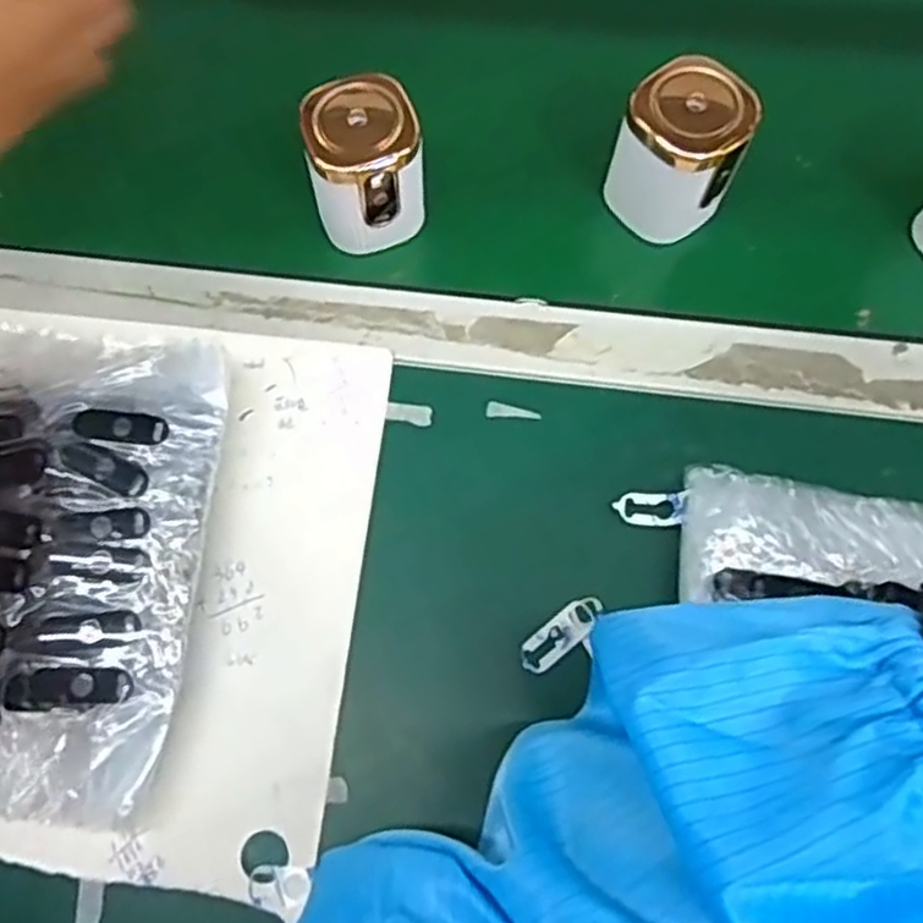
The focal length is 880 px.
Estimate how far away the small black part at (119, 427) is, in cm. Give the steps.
Edges: (71, 423), (168, 432)
Physical size ≈ 4.4 cm
Size in pixels = √((168 − 71)² + (432 − 423)²) = 97 px
Distance from the camera = focal length × physical size ÷ size in pixels = 880 × 4.4 ÷ 97 = 39.9 cm
